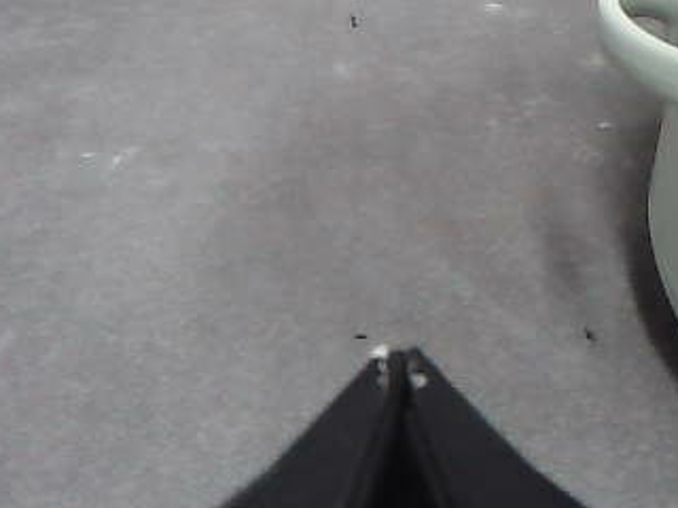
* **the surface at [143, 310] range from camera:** 32.9 centimeters
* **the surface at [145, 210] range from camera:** 37.5 centimeters
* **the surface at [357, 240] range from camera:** 35.1 centimeters
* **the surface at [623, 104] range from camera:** 41.4 centimeters
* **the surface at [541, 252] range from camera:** 33.8 centimeters
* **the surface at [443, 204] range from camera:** 36.6 centimeters
